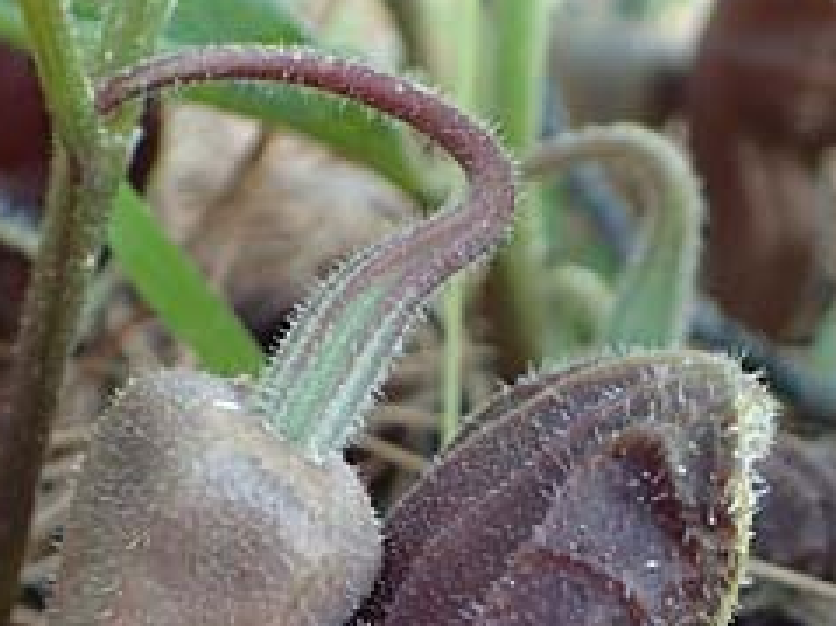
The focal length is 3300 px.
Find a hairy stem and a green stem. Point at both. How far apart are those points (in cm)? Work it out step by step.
Hairy stem: pixel (372, 274), depth ≈ 15.2 cm
Green stem: pixel (43, 309), depth ≈ 16.9 cm
Difference across the image ≈ 1.7 cm
Depth difference = 16.9 - 15.2 = 1.7 cm
Distance = sqrt(difference across the image^2 + depth difference^2) = sqrt(1.7^2 + 1.7^2) = 2.4 cm
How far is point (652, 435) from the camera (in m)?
0.153
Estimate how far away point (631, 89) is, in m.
0.248
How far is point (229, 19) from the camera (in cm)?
18.6
